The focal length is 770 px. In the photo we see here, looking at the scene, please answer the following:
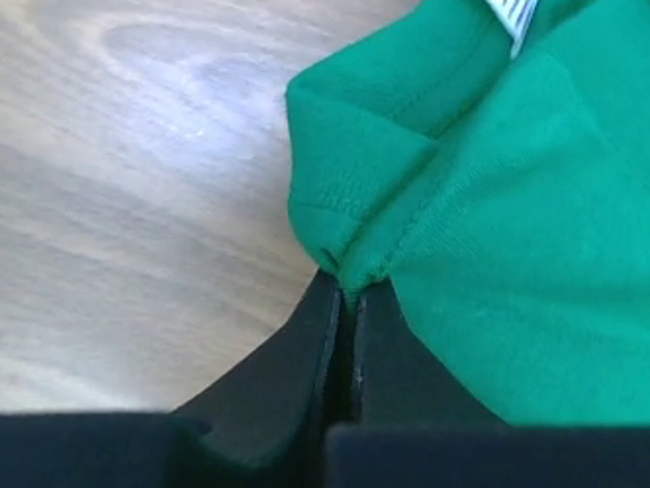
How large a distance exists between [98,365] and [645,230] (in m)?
0.155

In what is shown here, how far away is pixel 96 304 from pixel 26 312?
0.018 meters

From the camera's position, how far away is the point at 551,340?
213 millimetres

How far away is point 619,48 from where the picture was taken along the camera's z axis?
0.210 m

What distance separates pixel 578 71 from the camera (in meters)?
0.209

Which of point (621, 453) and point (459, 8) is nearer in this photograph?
point (621, 453)

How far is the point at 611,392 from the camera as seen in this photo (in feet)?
0.703

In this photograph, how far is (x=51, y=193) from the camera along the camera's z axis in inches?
8.29

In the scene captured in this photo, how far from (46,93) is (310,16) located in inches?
2.91

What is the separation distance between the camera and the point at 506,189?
0.204 m

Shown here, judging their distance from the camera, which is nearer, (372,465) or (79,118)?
(372,465)

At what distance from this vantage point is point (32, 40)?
207 millimetres

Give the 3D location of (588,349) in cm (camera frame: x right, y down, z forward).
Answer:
(7.5, 3.0, 21.4)

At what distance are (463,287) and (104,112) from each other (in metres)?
0.108

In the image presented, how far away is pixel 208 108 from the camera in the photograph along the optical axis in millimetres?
211

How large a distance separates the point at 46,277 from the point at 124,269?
0.021 metres

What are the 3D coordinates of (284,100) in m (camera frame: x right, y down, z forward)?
(-0.011, -0.040, 0.211)

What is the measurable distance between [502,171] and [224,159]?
76 millimetres

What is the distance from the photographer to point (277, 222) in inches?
8.42

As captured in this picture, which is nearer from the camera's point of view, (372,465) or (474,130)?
(372,465)

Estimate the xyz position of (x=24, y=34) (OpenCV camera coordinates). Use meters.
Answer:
(-0.080, -0.056, 0.207)
